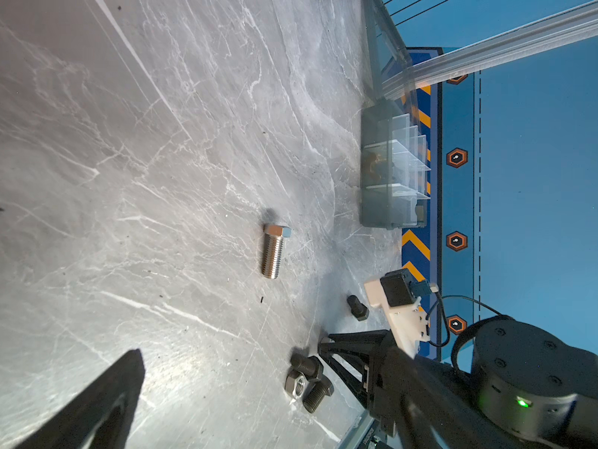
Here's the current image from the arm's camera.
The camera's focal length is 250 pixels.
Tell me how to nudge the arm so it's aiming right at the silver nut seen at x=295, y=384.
3.6 centimeters right, 19.2 centimeters down
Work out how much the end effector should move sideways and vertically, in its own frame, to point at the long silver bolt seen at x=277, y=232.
1.5 centimeters right, 3.1 centimeters down
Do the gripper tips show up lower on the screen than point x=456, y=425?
no
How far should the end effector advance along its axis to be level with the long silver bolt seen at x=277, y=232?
14.9 centimeters
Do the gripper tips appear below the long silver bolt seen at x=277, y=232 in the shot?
yes
